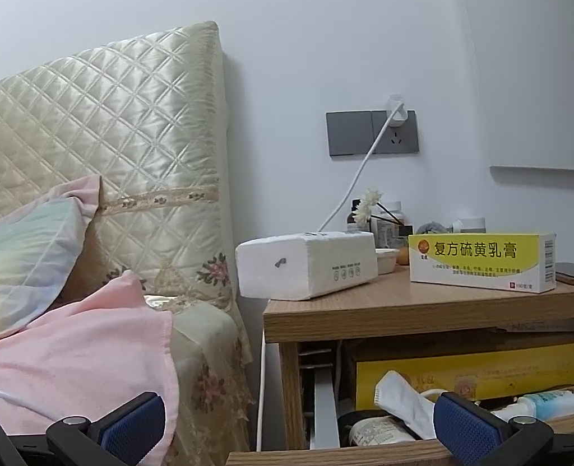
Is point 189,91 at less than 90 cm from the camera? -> Yes.
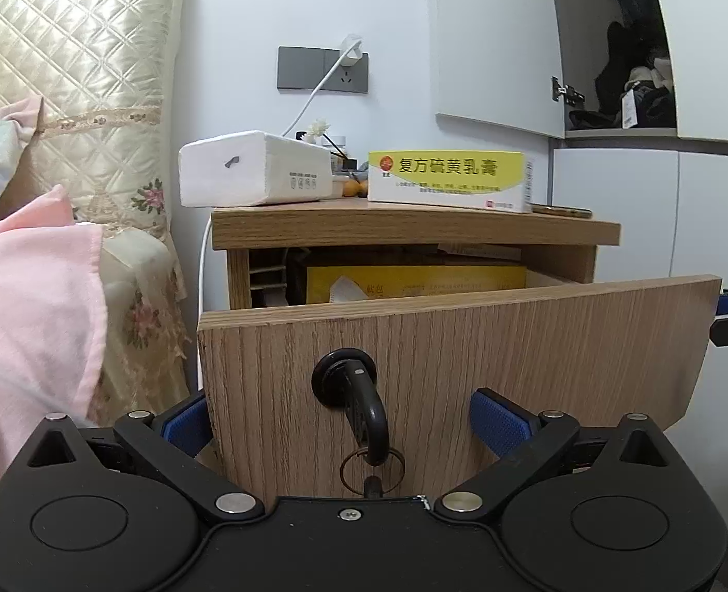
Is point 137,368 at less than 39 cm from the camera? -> Yes.
